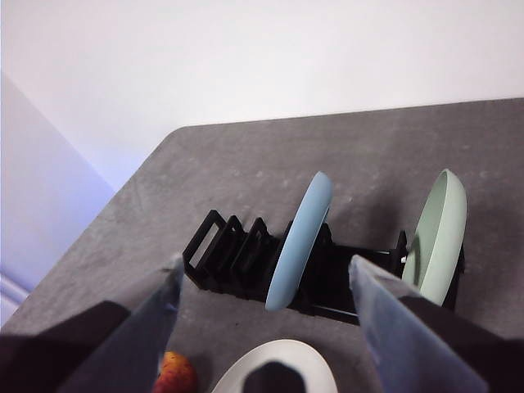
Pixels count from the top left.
Taking the gripper as zero, is the apple's sideways error toward the camera's right or left? -> left
Mirror this picture across its vertical midline: is the apple now right or left of centre? -> right
If I pad the canvas so the green plate located at x=438, y=233 ends up centred, which side needs no padding, left or right? -> left
